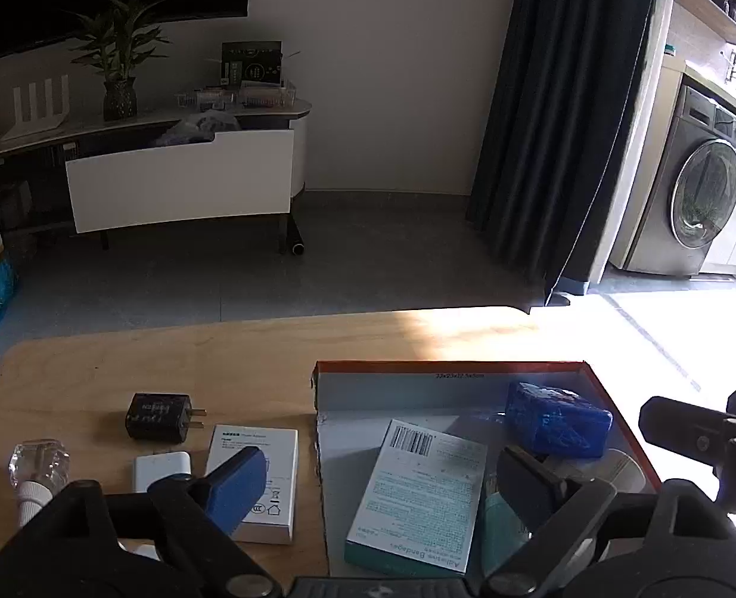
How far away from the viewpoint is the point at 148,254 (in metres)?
1.286

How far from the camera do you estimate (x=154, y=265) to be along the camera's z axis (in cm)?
123.8

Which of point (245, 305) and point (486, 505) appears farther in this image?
point (245, 305)

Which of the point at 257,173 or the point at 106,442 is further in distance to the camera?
the point at 257,173

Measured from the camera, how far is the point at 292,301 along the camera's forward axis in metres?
1.148

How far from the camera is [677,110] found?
47.17 inches

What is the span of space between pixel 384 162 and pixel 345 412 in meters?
1.401

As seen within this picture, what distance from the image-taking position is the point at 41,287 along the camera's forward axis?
1093 millimetres

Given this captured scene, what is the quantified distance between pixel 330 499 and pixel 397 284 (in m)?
1.015

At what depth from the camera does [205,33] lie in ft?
3.859

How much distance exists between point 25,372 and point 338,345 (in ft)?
1.030

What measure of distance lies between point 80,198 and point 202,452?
3.207ft

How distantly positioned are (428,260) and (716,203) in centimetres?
131.9

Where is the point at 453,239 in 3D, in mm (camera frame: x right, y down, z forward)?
(303, -213, 1564)

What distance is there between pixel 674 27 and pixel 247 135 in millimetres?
2135

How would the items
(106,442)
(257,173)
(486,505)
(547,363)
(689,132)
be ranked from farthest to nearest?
(689,132) → (257,173) → (547,363) → (106,442) → (486,505)

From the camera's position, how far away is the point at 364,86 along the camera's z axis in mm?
1412

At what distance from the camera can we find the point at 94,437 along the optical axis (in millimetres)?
287

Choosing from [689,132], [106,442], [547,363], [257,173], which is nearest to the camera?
[106,442]

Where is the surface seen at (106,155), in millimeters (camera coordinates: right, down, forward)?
(-636, -369, 918)

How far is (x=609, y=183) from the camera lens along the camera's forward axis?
111.1 cm

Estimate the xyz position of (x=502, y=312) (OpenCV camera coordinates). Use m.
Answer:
(0.152, 0.013, 0.491)
